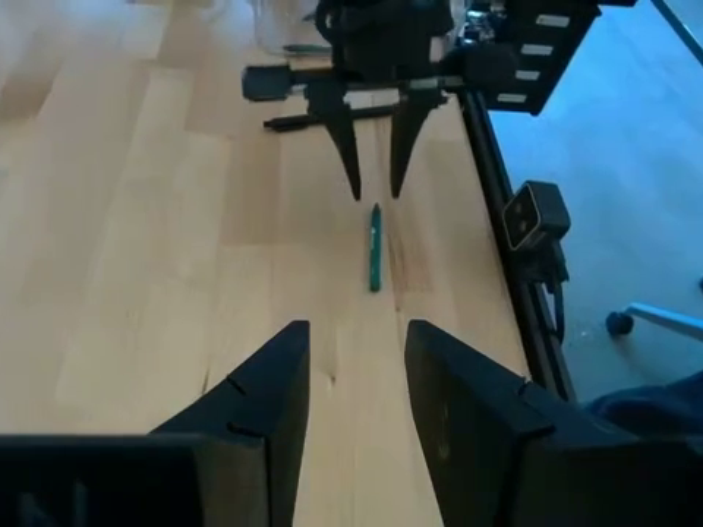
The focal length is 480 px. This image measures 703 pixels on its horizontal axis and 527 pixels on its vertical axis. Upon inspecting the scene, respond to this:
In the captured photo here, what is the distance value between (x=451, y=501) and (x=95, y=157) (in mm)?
440

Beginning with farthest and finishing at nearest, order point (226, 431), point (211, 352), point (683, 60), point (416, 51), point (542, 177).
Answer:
point (683, 60) > point (542, 177) > point (211, 352) > point (416, 51) > point (226, 431)

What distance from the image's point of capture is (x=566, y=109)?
6.039 ft

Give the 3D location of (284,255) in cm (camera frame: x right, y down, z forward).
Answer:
(-5.5, -0.6, 38.5)

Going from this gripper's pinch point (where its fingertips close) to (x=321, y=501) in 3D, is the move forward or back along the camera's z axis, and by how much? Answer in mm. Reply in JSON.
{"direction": "forward", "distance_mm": 177}

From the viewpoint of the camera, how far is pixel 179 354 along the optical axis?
32.4cm

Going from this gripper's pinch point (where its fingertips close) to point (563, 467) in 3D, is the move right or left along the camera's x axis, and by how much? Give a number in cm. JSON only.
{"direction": "right", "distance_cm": 2.0}

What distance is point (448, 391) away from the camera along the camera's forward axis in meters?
0.08

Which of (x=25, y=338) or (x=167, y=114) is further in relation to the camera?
(x=167, y=114)

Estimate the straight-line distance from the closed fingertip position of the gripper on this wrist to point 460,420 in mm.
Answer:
38

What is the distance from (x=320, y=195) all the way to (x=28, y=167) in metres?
0.26

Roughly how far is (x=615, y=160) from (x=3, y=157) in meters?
1.80

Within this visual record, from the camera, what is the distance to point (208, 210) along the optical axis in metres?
0.40

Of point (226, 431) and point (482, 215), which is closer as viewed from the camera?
point (226, 431)

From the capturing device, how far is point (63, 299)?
334 millimetres

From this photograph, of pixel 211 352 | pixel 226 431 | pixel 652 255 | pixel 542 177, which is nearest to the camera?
pixel 226 431

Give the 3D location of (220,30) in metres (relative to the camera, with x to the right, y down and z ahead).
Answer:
(-0.156, -0.277, 0.552)

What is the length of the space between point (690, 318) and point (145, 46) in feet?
4.39

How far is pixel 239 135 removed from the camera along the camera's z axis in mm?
455

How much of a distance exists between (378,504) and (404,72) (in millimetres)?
280

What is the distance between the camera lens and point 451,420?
0.08m

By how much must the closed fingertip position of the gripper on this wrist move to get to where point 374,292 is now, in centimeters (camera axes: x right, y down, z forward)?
(1.6, 0.2, 26.7)

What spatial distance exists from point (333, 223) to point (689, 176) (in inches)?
69.27

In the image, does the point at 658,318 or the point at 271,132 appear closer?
the point at 271,132

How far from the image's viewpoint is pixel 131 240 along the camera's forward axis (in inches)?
14.58

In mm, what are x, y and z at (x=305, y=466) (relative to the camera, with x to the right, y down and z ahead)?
(-30, 128, 296)

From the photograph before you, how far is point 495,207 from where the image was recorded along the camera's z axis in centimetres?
44.0
